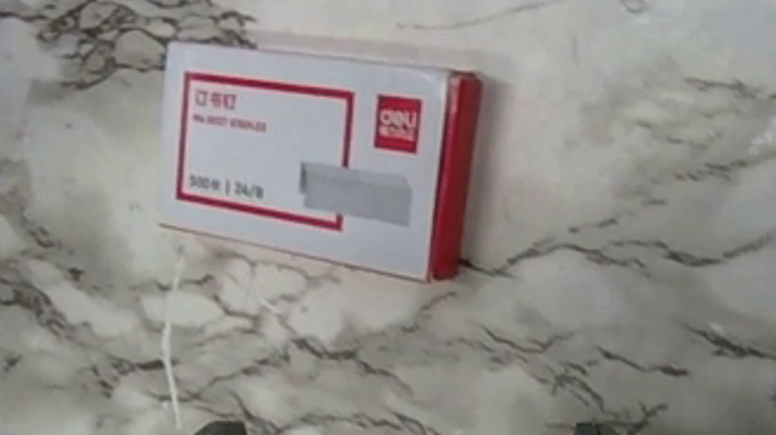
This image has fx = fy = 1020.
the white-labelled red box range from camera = 199 millimetres
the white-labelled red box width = 38 millimetres
